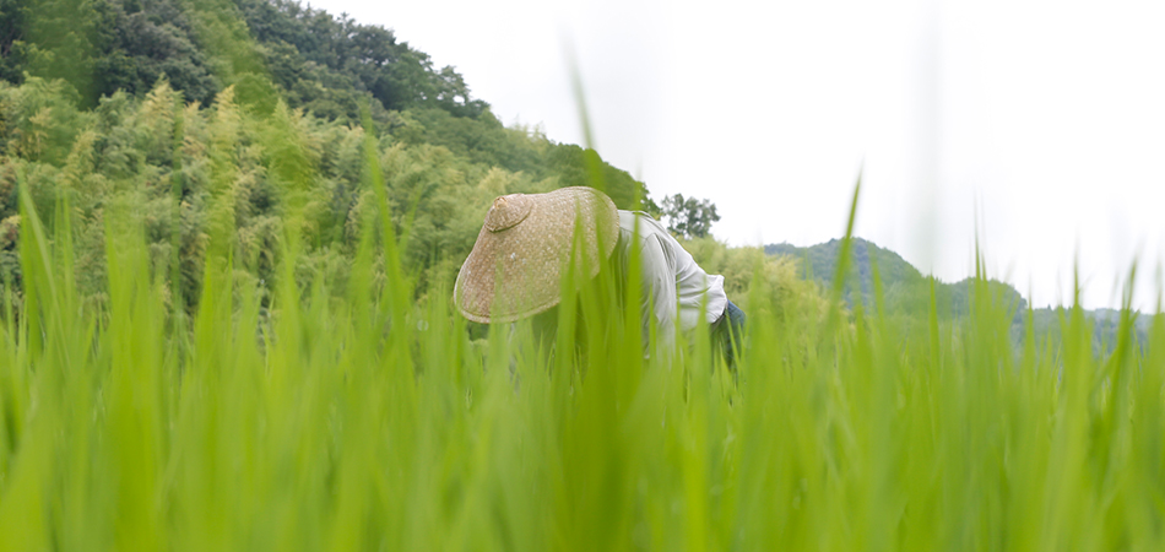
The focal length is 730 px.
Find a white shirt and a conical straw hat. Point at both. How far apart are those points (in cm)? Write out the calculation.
White shirt: pixel (670, 277), depth ≈ 203.1 cm
Conical straw hat: pixel (532, 252), depth ≈ 161.9 cm
Offset in the image plane ≈ 36.0 cm
Depth offset = 203.1 - 161.9 = 41.2 cm
Total distance = √(offset in the image plane² + depth offset²) = √(36.0² + 41.2²) = 54.7 cm
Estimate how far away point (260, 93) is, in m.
0.60
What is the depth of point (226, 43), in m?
0.58
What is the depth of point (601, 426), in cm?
49.9
